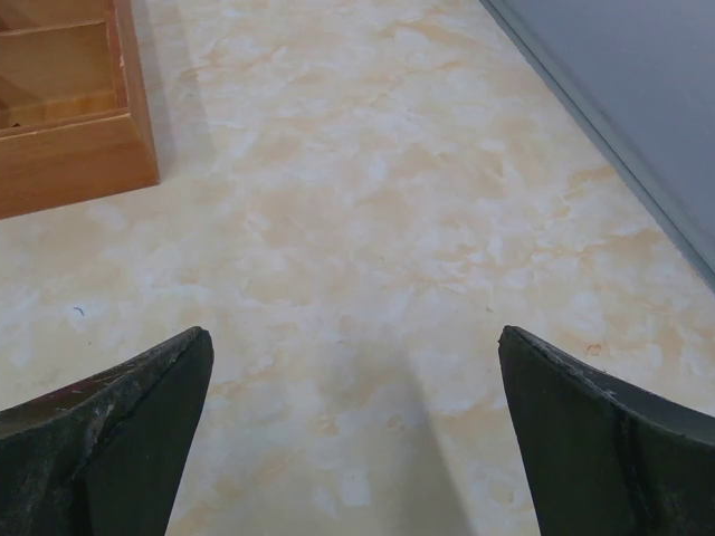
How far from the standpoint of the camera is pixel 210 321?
0.231 meters

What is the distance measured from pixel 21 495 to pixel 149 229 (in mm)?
210

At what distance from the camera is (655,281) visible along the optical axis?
250mm

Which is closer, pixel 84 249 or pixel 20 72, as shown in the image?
pixel 84 249

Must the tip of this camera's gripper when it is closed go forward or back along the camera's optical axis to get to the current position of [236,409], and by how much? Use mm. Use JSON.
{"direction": "forward", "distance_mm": 59}

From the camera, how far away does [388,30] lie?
372 mm

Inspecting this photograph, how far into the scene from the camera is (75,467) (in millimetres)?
79

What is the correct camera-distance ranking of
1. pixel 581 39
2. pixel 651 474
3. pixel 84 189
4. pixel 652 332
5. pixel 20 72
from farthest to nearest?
pixel 581 39
pixel 20 72
pixel 84 189
pixel 652 332
pixel 651 474

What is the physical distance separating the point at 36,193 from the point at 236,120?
120 mm

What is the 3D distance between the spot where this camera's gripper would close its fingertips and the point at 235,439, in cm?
8.8

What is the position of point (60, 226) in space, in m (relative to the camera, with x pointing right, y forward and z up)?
(-0.157, 0.258, 0.022)

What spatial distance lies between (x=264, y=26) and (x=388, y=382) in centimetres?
29.3

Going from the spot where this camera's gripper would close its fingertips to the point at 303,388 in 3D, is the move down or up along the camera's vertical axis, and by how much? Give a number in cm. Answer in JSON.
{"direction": "down", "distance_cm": 3.1}

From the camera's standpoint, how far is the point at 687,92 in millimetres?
309

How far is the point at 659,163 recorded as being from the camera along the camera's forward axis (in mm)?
339

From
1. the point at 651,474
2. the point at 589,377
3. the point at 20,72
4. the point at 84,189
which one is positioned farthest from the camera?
the point at 20,72

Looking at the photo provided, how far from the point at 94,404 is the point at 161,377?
0.98 inches

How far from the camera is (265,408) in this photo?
0.208 m

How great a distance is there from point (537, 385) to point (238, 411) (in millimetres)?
134

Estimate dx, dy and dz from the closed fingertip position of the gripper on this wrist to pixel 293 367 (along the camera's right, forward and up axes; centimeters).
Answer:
(-2.9, 7.0, -2.4)

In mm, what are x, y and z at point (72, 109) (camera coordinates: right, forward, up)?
(-178, 303, 98)

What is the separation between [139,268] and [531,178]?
226 millimetres

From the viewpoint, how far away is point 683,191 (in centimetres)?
32.6

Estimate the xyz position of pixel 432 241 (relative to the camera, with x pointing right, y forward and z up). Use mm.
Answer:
(41, 261, 14)

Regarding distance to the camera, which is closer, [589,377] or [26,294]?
[589,377]

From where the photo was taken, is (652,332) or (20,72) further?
(20,72)

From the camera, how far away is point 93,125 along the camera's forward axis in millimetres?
235
